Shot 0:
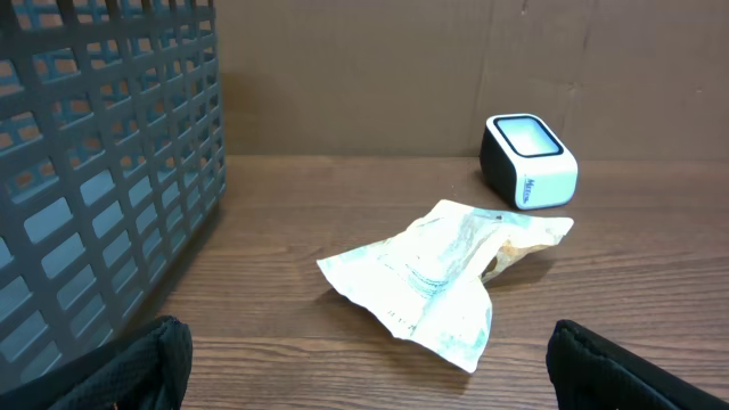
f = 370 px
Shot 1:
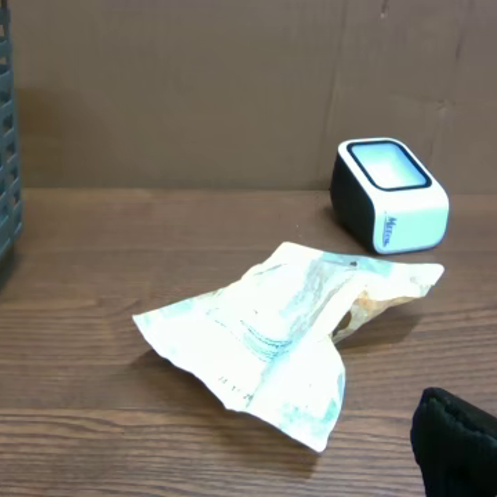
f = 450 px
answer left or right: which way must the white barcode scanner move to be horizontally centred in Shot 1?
left
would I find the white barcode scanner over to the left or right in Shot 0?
right
